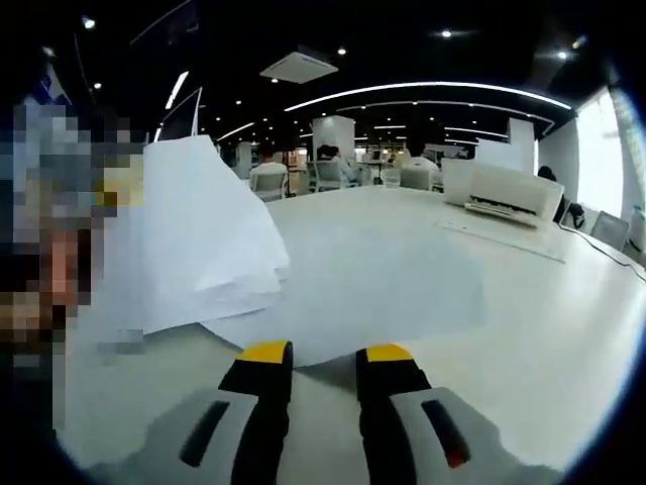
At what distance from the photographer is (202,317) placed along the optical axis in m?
0.141

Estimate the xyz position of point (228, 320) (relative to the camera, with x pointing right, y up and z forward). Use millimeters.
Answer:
(-72, -57, 142)

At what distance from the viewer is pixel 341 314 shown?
0.153m

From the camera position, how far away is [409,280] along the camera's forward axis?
195 mm

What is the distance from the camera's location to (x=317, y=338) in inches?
5.12

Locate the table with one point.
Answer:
[525,318]

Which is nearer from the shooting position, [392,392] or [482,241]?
[392,392]

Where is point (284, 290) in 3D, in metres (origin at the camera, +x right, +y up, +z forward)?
(-0.035, -0.040, 0.184)

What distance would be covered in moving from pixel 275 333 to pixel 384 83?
4564 millimetres

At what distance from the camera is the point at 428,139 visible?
2.335 meters

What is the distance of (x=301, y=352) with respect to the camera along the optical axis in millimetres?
119

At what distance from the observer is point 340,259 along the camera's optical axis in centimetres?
24.4

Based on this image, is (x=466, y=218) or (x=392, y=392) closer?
(x=392, y=392)

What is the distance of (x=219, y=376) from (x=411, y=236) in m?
0.306

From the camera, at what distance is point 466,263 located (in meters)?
0.222

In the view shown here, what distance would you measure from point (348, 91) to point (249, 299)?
4.810m

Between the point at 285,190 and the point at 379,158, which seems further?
the point at 379,158

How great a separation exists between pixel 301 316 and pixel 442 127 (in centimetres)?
333.6
